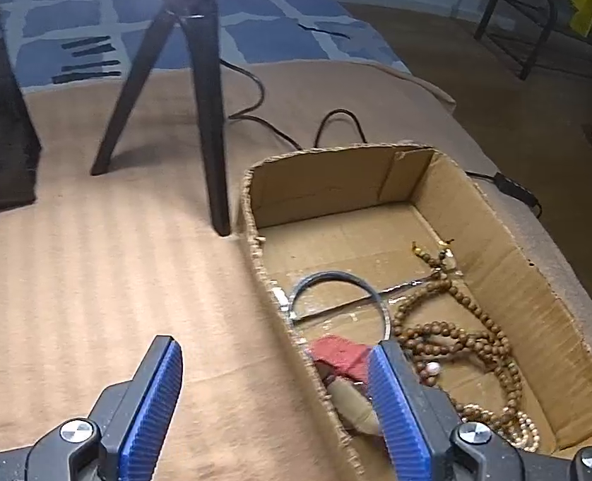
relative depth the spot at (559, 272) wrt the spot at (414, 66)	-96.4 centimetres
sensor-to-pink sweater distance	not visible
